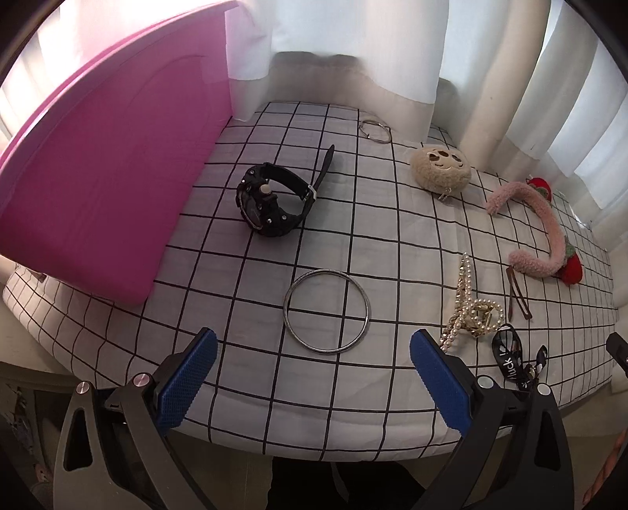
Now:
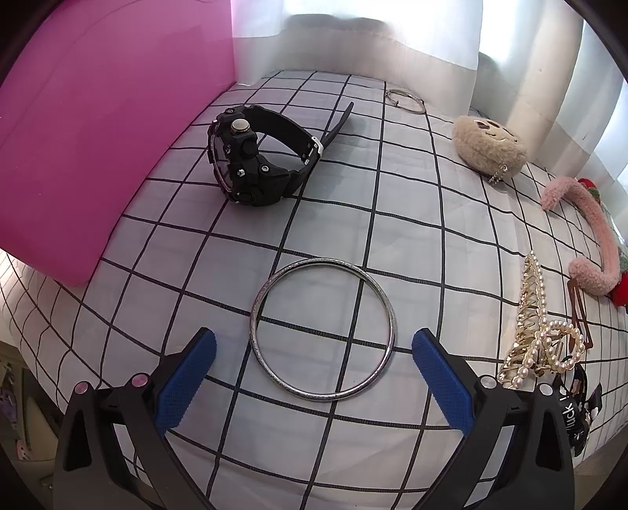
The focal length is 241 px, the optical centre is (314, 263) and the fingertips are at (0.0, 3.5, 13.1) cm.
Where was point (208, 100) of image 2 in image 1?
[214, 139]
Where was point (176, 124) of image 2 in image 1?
[195, 166]
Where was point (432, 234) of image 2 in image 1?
[391, 247]
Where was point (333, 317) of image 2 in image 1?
[332, 304]
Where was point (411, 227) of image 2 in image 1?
[377, 243]
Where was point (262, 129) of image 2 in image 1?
[270, 177]
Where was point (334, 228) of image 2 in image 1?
[327, 248]
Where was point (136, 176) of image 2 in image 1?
[173, 214]
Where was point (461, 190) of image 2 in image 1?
[414, 210]
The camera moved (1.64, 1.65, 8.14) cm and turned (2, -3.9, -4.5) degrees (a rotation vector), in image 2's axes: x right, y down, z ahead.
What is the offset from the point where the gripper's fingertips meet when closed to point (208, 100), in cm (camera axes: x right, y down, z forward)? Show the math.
Same point in image 1: (214, 139)
Lens distortion: too large to triangulate
Depth ≈ 20.2 cm
Right of the camera ≈ -11.7 cm
Down from the camera ≈ -17.9 cm
From the fingertips = (right, down, depth) − fingertips = (-11.7, -17.9, 20.2) − (0.0, 3.5, 13.1) = (-11.7, -21.4, 7.1) cm
If I closed now, would that point be between the fingertips? no
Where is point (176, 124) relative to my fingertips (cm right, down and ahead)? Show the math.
Same point in image 1: (195, 166)
Lens distortion: too large to triangulate
Depth ≈ 16.9 cm
Right of the camera ≈ -12.8 cm
Down from the camera ≈ -12.9 cm
From the fingertips = (right, down, depth) − fingertips = (-12.8, -12.9, 16.9) − (0.0, 3.5, 13.1) = (-12.8, -16.4, 3.8) cm
If I closed now, would that point be between the fingertips? no
